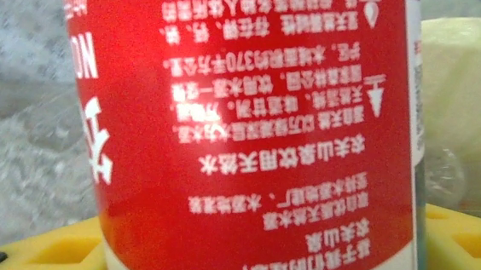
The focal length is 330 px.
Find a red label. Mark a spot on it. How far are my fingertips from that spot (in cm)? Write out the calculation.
Where the fingertips would meet: pixel (277, 216), depth ≈ 9.3 cm
Red label: pixel (235, 14), depth ≈ 4.9 cm
Forward = object depth − fingertip depth = 4.9 − 9.3 = -4.4 cm
Right of the fingertips ≈ -0.7 cm
Down from the fingertips ≈ -4.7 cm
Total distance = √(forward² + right² + down²) = √((-4.4)² + (-0.7)² + (-4.7)²) = 6.5 cm
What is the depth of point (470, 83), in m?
0.301
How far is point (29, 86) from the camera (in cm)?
64.1
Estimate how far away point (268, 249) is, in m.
0.051
